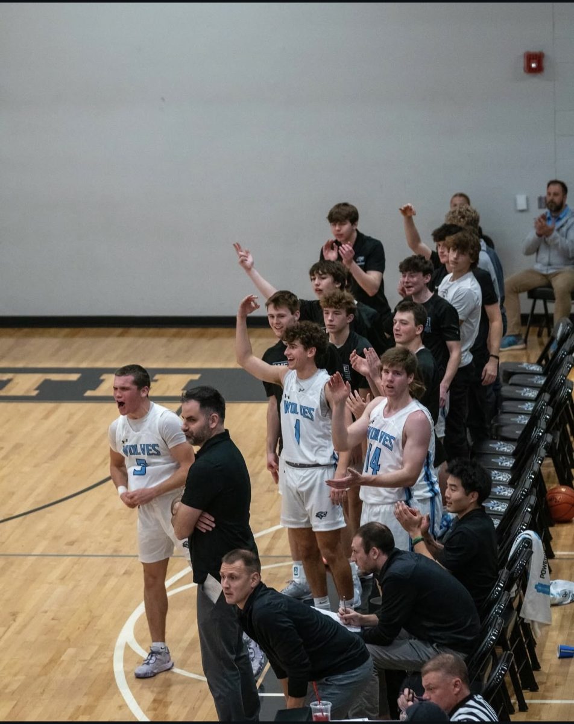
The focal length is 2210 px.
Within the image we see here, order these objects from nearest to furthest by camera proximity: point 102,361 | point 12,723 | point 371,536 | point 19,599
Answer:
point 12,723
point 371,536
point 19,599
point 102,361

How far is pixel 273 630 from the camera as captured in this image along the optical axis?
8695 mm

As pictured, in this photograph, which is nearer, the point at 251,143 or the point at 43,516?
the point at 43,516

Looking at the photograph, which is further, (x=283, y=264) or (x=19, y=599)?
(x=283, y=264)

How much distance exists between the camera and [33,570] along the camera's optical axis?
14.4 meters

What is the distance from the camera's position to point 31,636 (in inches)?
501

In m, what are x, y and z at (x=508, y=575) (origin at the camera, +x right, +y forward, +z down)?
(1.04, 10.36, 1.00)

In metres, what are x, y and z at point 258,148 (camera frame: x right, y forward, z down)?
(-0.33, 25.40, -2.45)

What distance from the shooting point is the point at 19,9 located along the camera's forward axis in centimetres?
2542

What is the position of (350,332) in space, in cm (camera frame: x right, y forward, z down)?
(38, 1309, -18)

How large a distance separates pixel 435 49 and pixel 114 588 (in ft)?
39.0

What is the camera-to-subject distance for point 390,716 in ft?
33.1

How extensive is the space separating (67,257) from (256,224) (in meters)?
2.39

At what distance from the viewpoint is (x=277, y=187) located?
25.5m

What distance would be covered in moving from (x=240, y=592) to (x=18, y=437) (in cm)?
1083

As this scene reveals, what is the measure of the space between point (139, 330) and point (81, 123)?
2.53 metres

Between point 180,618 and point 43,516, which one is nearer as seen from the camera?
point 180,618

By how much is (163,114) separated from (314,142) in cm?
180

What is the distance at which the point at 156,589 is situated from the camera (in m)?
11.9

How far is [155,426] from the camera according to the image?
11.7 meters

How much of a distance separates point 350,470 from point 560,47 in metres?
14.2

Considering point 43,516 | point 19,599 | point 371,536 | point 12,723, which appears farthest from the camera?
point 43,516

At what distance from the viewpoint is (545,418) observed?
1407 centimetres
